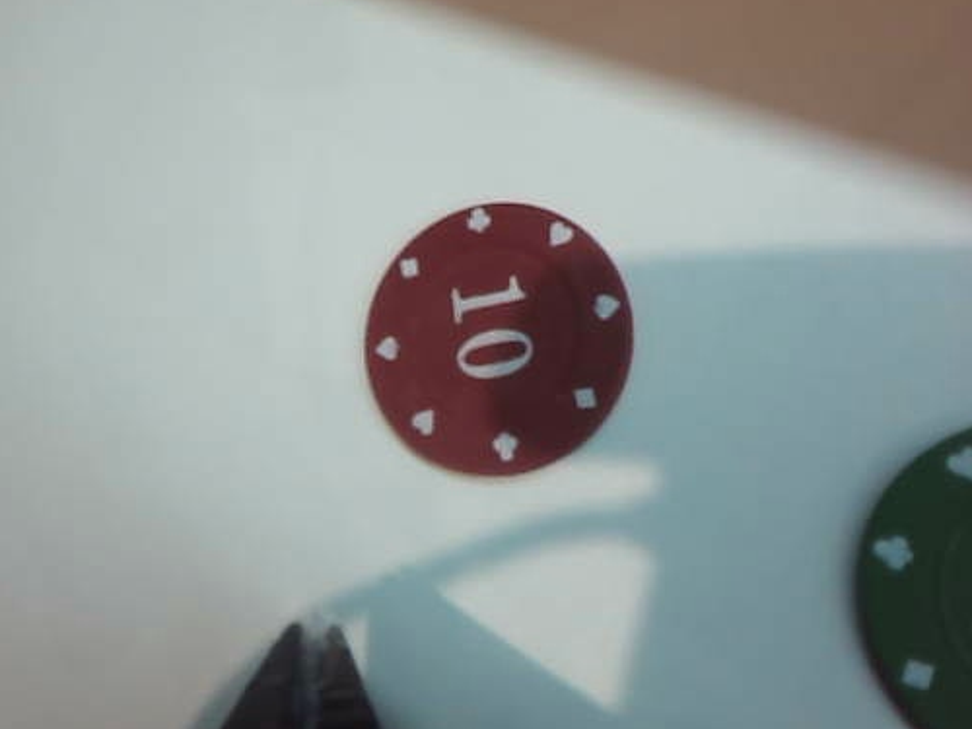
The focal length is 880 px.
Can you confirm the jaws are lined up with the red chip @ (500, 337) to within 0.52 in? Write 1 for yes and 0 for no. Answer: 0
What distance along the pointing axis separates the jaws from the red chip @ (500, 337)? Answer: about 0.040 m
